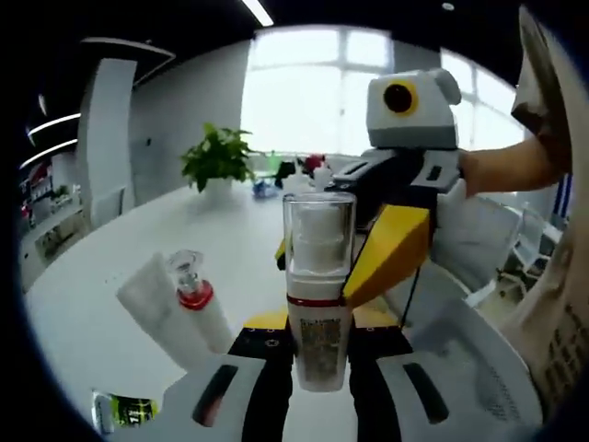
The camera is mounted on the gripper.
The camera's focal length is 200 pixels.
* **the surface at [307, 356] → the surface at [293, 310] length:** 3.0 cm
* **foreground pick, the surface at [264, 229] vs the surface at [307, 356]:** the surface at [307, 356]
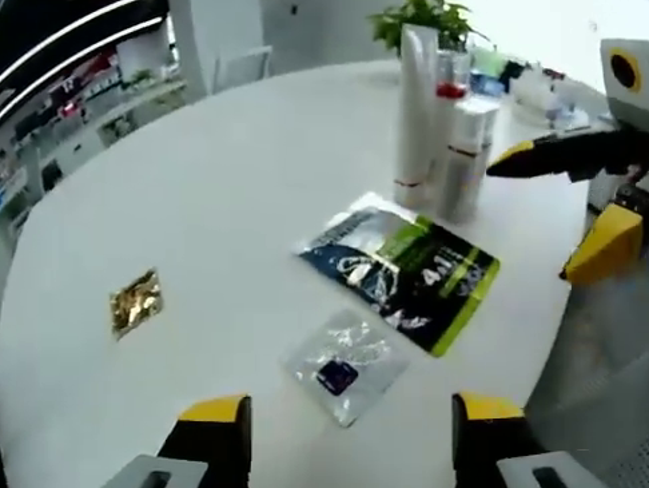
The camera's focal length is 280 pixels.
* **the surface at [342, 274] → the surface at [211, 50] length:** 270.7 cm
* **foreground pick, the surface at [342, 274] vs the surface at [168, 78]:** the surface at [342, 274]
